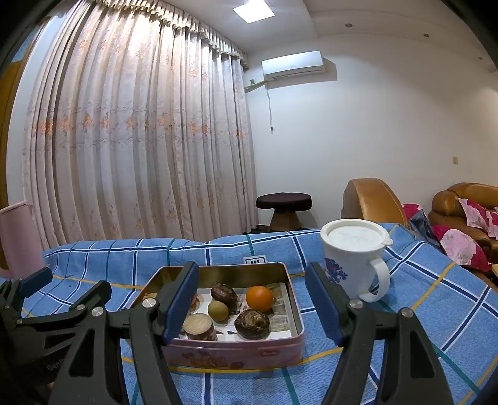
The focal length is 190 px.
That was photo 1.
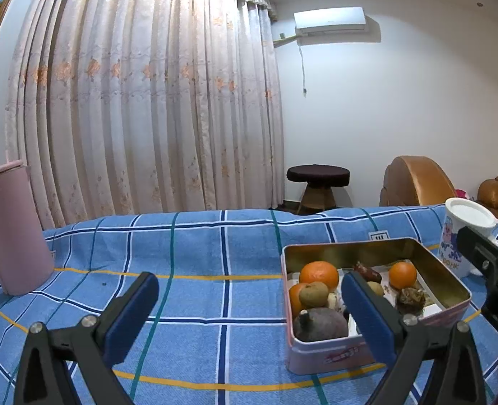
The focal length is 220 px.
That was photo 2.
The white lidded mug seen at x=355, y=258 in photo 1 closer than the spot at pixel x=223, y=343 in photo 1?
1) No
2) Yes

1

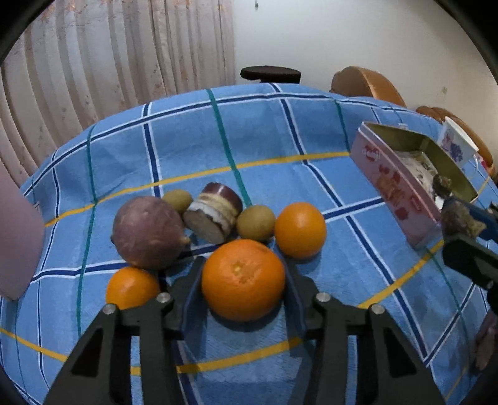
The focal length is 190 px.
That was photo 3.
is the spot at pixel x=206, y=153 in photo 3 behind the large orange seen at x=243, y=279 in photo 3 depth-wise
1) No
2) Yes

2

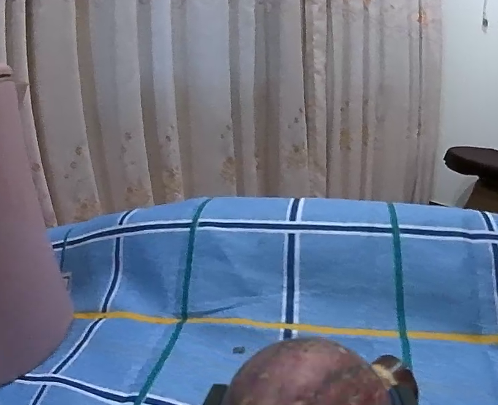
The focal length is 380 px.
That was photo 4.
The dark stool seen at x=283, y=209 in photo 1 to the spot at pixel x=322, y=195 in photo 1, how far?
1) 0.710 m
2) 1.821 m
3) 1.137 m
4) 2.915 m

1

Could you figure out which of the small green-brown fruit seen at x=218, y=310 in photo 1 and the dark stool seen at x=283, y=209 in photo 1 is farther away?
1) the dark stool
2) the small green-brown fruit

1

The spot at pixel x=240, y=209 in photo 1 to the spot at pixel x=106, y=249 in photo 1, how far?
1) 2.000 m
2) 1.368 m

1

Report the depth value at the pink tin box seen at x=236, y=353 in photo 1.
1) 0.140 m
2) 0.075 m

1

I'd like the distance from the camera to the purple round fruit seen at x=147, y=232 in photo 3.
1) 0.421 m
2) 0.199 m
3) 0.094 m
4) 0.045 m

3

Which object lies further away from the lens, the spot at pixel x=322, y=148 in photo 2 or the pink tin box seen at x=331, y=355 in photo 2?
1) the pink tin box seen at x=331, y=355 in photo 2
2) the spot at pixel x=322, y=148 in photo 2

2

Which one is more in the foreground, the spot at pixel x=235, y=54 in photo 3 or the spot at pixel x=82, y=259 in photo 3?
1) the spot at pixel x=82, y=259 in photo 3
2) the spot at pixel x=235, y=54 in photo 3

1

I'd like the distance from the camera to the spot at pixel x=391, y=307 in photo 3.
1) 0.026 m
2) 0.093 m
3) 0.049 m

2

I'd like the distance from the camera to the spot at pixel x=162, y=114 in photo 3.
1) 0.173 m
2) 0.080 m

1

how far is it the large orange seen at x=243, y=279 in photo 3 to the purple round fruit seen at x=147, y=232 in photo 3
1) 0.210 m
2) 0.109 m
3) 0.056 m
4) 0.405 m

3

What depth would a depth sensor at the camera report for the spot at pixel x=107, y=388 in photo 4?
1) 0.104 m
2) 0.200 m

2

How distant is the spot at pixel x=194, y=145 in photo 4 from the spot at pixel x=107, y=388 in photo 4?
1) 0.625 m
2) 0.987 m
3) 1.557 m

2

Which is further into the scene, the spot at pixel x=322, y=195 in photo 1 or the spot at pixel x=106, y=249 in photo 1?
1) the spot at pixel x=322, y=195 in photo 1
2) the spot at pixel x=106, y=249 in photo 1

1

